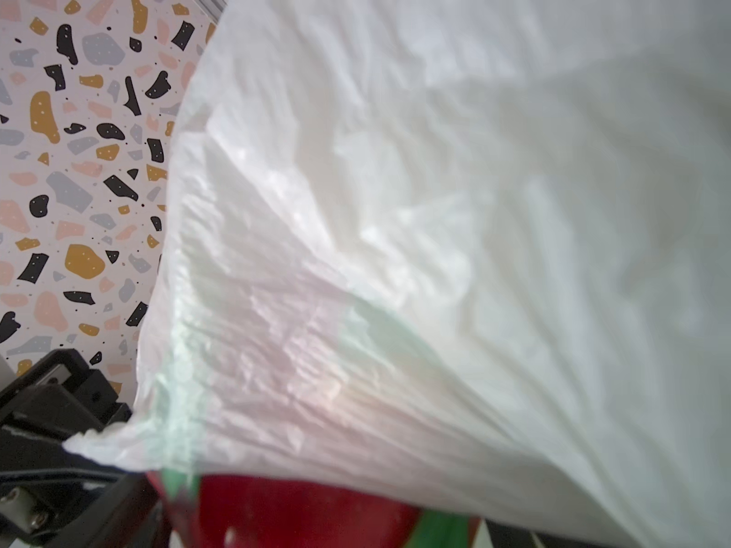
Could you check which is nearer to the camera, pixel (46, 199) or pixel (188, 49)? Pixel (46, 199).
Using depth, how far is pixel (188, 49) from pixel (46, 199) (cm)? 37.8 centimetres.
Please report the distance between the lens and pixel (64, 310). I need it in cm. 52.1 centimetres.
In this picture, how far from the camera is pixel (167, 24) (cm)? 55.2 centimetres.
